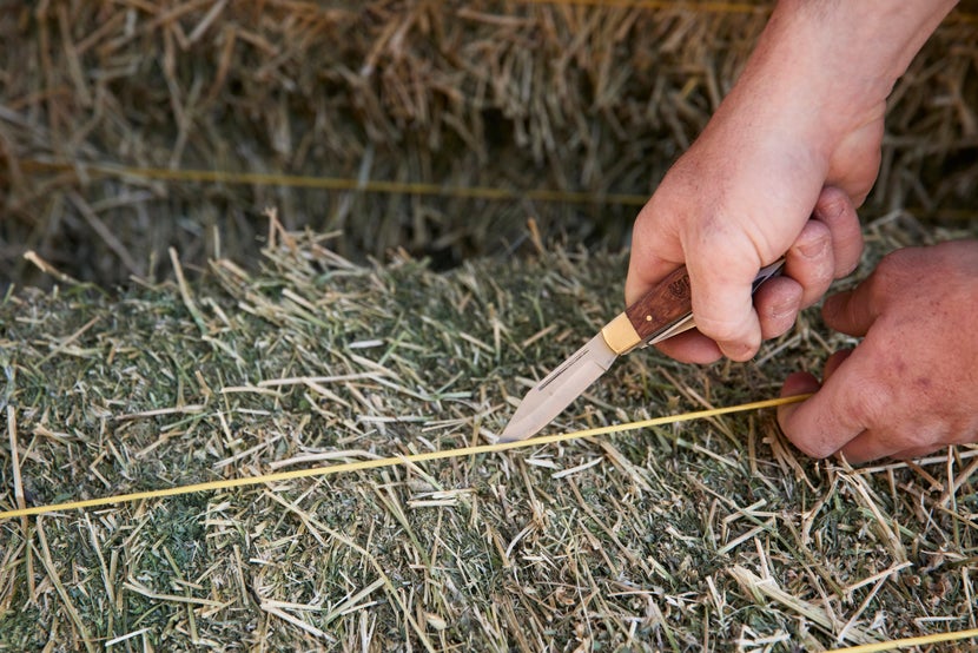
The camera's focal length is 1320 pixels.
[INFO] the steel blade at (560, 389) real-world length: 5.4 cm
[INFO] width across the steel blade at (560, 389): 1.3 cm
[INFO] line length the steel blade at (560, 389) to the pocket knife at (613, 343): 2.6 cm
